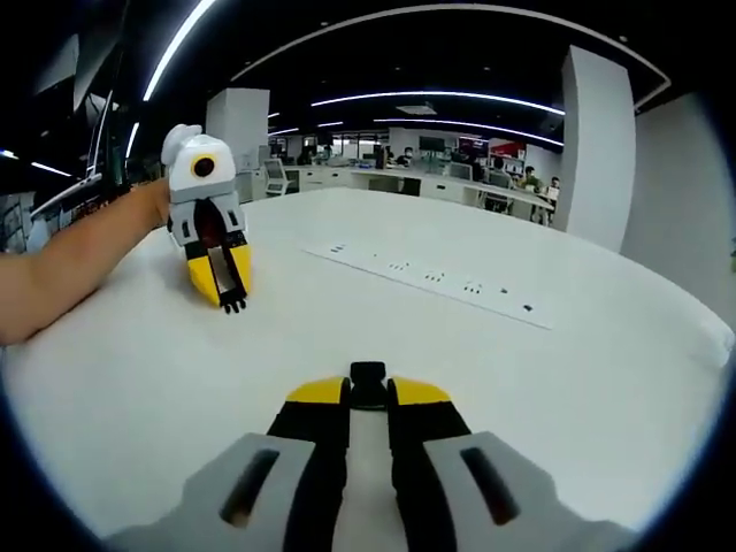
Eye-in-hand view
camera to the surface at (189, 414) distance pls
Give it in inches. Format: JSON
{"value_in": 3.8}
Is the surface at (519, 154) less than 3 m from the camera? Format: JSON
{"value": false}
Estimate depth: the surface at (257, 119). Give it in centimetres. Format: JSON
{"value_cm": 356.6}
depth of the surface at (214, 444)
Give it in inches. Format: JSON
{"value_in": 3.3}
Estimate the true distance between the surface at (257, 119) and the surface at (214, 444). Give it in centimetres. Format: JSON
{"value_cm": 505.2}
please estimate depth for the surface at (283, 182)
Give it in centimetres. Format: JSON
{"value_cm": 293.2}
